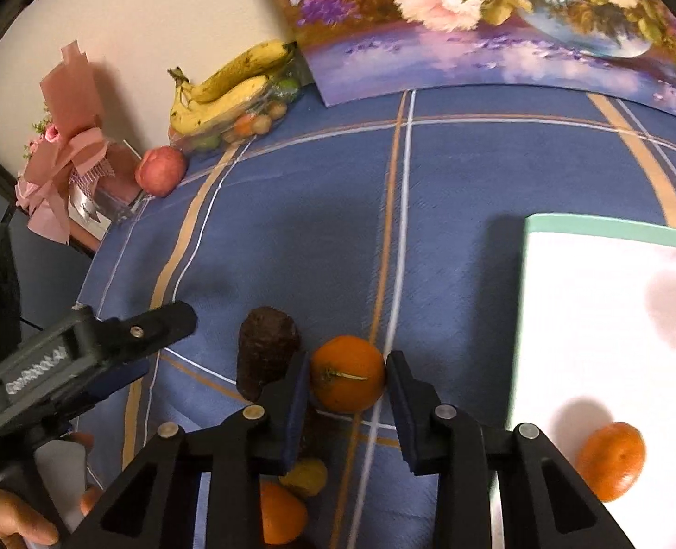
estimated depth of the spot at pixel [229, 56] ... 30.2 centimeters
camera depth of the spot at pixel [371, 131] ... 22.5 centimeters
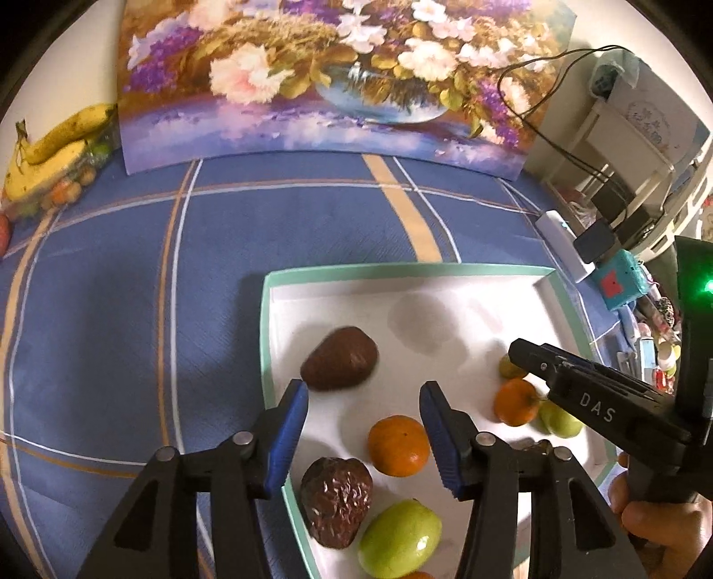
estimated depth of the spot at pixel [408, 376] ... 17.8 centimeters
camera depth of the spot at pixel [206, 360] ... 15.0 centimeters
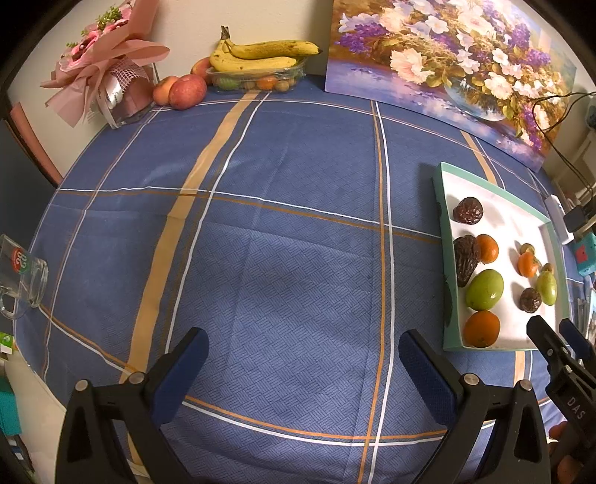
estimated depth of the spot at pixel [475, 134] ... 32.7 centimeters
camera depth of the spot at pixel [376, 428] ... 15.3 centimeters
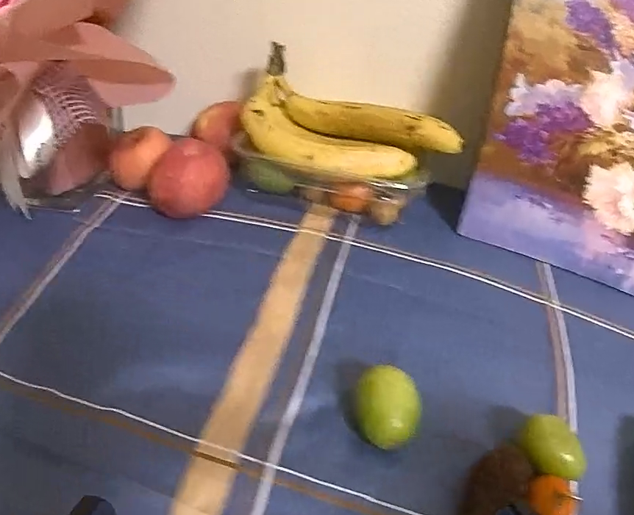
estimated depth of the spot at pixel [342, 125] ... 42.9 centimeters
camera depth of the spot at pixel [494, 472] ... 22.1 centimeters
